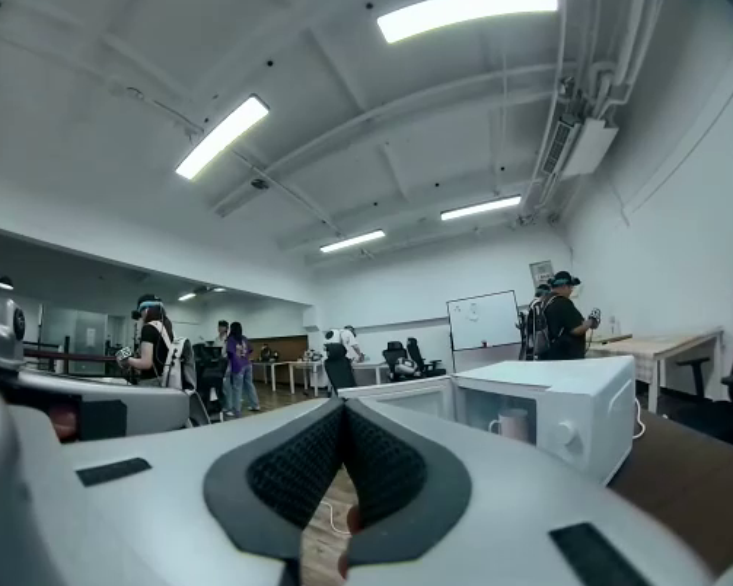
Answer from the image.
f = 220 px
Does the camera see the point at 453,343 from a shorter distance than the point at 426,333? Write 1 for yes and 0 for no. 1
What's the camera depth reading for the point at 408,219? 12.9 ft
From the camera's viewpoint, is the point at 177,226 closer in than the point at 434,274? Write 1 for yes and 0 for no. 1
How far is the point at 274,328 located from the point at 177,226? 11.8 ft
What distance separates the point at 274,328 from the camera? 18.0 ft
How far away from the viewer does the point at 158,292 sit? 13.8 ft
